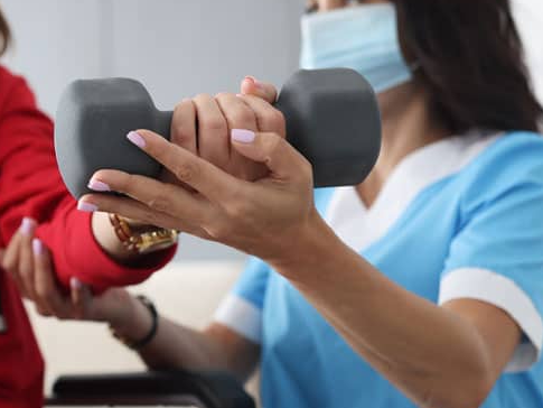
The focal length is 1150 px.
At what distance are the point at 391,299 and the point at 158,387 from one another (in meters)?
0.32

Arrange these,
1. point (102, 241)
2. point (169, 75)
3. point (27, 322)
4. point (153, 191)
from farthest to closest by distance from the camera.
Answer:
point (169, 75) → point (27, 322) → point (102, 241) → point (153, 191)

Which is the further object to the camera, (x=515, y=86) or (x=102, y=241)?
(x=515, y=86)

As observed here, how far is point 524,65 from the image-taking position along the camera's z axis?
125cm

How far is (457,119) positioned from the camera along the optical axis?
3.93ft

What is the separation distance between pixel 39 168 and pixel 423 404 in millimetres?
388

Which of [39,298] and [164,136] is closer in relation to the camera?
[164,136]

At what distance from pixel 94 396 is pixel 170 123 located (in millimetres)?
538

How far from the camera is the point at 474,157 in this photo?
45.3 inches

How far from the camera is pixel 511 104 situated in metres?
1.20

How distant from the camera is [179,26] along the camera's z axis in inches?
94.1

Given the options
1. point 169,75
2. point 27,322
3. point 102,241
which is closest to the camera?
point 102,241

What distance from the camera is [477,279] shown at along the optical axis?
1.04m

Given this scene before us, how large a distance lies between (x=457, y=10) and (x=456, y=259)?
271mm

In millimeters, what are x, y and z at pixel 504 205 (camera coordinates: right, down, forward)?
(212, 3, 1097)

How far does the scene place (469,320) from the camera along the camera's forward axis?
101 centimetres

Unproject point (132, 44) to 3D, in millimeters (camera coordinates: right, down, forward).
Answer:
(-288, -330, 2401)

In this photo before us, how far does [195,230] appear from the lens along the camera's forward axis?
2.17ft

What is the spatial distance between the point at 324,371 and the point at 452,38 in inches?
14.1

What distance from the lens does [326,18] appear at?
1169 mm

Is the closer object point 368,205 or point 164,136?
point 164,136

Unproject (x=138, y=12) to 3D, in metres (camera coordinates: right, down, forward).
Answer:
(-0.28, -0.40, 2.42)

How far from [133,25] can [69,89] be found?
1.86m
